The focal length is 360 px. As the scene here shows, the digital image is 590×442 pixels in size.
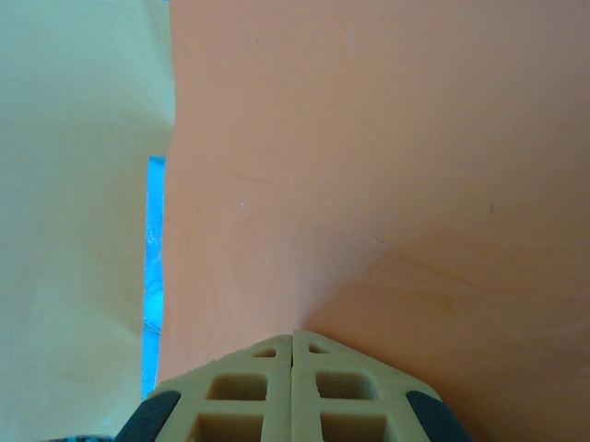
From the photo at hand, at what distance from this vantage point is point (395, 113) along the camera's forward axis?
73mm

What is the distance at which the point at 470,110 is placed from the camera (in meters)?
0.064

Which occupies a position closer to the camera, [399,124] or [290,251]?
[399,124]

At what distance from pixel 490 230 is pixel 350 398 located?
0.043 meters

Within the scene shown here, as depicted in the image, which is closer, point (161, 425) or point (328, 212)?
point (161, 425)

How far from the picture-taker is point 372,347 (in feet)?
0.269

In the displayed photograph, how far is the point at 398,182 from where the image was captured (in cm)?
7.4

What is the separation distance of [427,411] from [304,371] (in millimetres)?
23

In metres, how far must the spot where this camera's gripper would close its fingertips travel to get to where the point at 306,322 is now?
0.007

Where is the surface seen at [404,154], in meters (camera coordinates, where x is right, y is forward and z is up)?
(0.022, 0.073, 0.013)

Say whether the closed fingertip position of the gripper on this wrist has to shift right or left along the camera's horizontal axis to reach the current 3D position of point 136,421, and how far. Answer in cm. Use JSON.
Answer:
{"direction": "left", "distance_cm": 2.5}

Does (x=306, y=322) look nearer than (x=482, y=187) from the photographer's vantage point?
No

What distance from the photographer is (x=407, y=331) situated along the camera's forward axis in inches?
2.98

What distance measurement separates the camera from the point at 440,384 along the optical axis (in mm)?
70

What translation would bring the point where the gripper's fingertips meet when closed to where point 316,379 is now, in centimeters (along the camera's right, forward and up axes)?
(0.4, -2.3, 0.3)

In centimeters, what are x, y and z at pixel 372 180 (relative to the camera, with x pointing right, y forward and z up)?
(1.7, 7.8, 0.8)

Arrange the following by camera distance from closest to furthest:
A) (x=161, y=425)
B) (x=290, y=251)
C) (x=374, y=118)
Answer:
(x=161, y=425) < (x=374, y=118) < (x=290, y=251)

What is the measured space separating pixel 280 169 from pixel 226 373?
0.169 feet

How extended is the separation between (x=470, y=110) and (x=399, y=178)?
1.8cm

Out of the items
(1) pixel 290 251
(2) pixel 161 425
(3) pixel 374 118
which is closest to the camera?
(2) pixel 161 425

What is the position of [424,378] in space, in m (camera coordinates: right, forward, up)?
(0.027, 0.073, -0.032)

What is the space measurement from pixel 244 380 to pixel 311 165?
51 mm

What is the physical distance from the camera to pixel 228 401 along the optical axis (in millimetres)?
61

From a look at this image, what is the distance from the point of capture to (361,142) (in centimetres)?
7.9

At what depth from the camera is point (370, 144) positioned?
0.256 ft
